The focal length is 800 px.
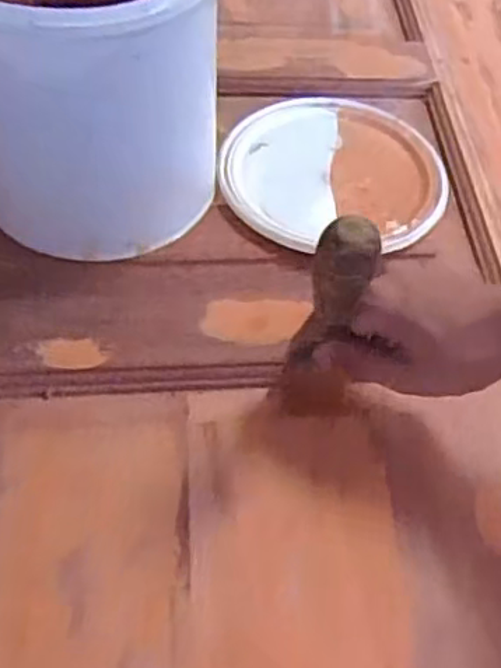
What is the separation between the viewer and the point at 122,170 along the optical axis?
1.746ft

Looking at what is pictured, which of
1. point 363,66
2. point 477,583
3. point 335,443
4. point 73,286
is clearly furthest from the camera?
point 363,66

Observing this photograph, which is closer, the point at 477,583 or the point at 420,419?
the point at 477,583

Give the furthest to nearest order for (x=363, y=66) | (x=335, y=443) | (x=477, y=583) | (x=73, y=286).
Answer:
(x=363, y=66) > (x=73, y=286) > (x=335, y=443) > (x=477, y=583)

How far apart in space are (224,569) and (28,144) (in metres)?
0.285

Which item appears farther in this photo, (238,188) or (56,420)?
(238,188)

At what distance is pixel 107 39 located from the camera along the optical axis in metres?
0.446

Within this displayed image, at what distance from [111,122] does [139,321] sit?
129 millimetres

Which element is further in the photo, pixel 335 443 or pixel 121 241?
pixel 121 241

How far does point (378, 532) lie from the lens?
1.546 ft

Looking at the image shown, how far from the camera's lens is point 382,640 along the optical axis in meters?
0.436

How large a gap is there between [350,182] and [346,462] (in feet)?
0.803

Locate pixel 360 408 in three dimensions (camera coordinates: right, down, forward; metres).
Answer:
(0.071, 0.048, 0.511)

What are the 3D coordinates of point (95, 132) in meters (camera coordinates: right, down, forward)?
(-0.095, -0.124, 0.505)

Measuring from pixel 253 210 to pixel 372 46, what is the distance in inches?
10.15

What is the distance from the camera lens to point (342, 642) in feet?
1.425

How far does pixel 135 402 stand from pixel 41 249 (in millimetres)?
142

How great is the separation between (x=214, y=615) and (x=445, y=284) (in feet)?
0.736

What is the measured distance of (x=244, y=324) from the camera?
21.23 inches

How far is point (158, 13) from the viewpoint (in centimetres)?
44.9

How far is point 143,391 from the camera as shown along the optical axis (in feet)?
1.694

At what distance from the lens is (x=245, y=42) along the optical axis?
2.435 ft

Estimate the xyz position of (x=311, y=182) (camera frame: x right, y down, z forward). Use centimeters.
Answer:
(4.9, -11.9, 63.5)
